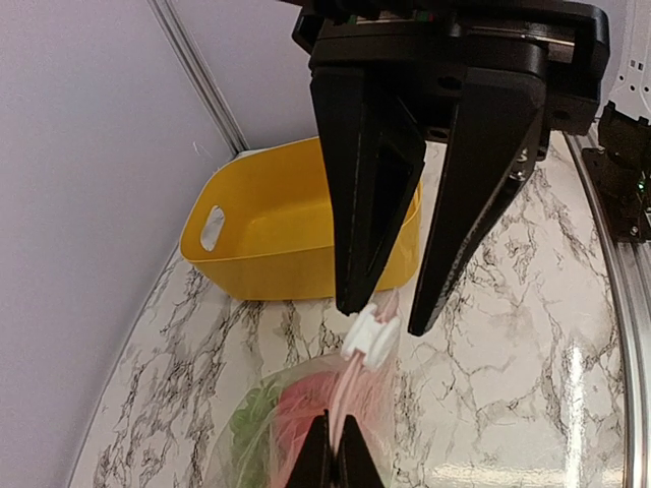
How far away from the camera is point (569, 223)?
15.60 inches

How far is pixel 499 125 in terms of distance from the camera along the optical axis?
72 millimetres

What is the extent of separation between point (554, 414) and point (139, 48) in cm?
85.7

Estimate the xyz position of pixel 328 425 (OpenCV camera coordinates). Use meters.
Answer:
(-0.001, 0.047, 0.085)

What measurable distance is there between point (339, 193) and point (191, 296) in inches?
19.26

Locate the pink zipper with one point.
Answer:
(351, 390)

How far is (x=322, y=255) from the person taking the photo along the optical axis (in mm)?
352

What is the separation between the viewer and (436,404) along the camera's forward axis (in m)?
0.319

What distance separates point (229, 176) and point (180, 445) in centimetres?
40.3

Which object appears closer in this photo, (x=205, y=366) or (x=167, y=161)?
(x=205, y=366)

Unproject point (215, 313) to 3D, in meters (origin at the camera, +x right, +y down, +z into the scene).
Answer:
(-0.174, 0.093, 0.487)

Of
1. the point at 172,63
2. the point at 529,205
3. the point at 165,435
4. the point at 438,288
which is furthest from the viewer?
the point at 172,63

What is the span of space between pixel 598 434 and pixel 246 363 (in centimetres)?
41.8

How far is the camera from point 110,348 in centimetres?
49.5

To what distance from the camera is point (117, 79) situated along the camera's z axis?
1.604ft

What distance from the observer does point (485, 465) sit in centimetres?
26.3

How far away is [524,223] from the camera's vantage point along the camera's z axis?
42.2cm

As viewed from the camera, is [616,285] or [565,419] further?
[616,285]
